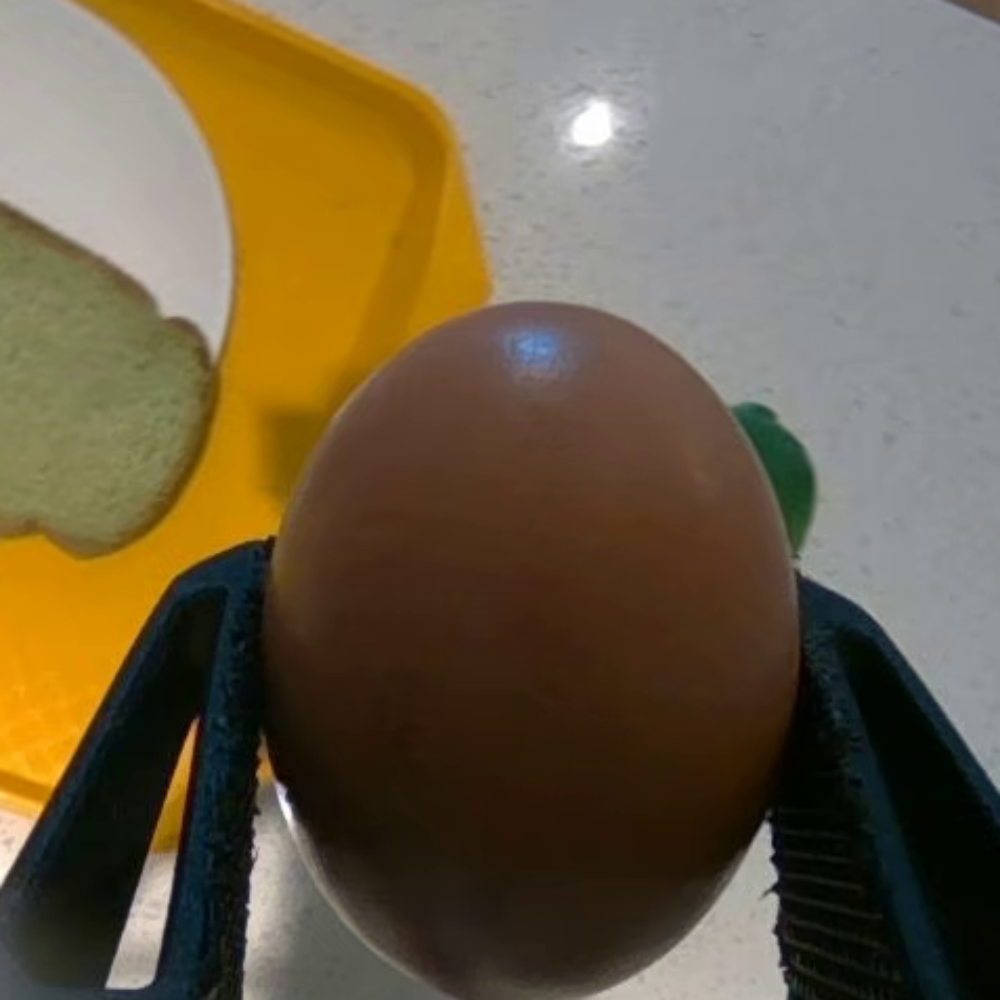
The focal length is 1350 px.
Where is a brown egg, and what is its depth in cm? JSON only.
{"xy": [533, 581], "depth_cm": 9.7}
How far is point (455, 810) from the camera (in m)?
0.102
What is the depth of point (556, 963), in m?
0.110
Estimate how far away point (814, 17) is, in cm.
55.5
